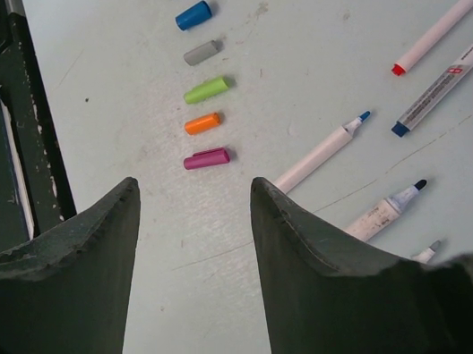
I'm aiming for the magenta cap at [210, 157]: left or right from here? right
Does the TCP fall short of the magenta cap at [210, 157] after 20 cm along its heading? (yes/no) No
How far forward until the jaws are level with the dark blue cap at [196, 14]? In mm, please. 227
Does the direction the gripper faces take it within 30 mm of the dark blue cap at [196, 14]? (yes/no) No
